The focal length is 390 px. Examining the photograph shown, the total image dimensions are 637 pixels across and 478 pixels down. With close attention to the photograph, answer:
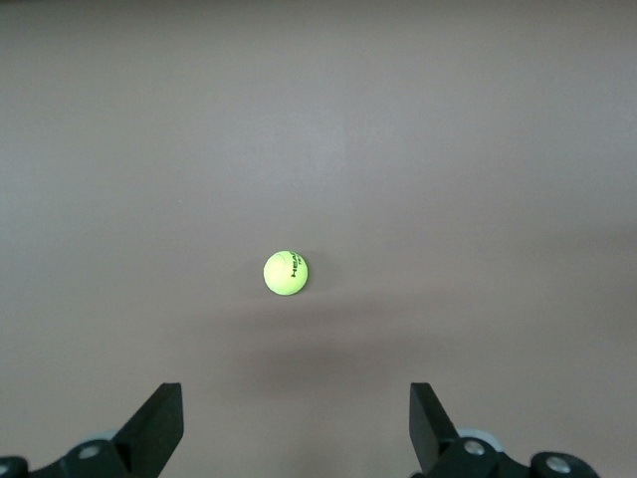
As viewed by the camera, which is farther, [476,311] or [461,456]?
[476,311]

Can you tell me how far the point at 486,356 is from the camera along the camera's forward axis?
619 millimetres

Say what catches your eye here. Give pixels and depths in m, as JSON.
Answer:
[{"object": "ball", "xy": [286, 273], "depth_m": 0.559}]

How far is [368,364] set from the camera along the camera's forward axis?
0.624m

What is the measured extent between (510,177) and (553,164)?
71mm

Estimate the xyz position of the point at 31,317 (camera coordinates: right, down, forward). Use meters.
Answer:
(-0.475, 0.121, 0.625)

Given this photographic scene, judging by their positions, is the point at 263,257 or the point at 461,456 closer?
the point at 461,456

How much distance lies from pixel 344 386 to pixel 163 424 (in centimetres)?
53.1

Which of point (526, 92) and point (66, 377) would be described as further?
point (66, 377)

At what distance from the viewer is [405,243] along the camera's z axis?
23.93 inches

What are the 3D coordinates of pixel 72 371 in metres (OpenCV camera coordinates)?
(-0.412, 0.213, 0.632)

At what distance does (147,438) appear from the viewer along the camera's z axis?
0.397 feet

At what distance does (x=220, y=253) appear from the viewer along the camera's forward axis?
61.4 cm

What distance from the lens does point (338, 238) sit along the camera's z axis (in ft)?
1.999

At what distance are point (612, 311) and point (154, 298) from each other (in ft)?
2.412

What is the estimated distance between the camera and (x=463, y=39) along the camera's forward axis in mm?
582

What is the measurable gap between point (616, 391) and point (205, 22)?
87.6 centimetres

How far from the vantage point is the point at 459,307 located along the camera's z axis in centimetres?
61.4
